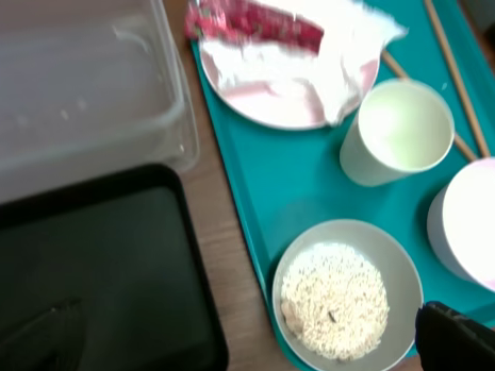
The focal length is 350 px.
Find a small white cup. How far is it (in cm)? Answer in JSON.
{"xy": [397, 144], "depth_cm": 33.1}
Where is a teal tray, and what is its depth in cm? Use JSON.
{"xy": [293, 190], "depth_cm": 33.7}
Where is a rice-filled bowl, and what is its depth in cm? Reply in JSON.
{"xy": [348, 288], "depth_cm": 30.7}
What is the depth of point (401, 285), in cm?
29.1
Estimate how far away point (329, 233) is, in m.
0.30
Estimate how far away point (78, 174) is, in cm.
27.4
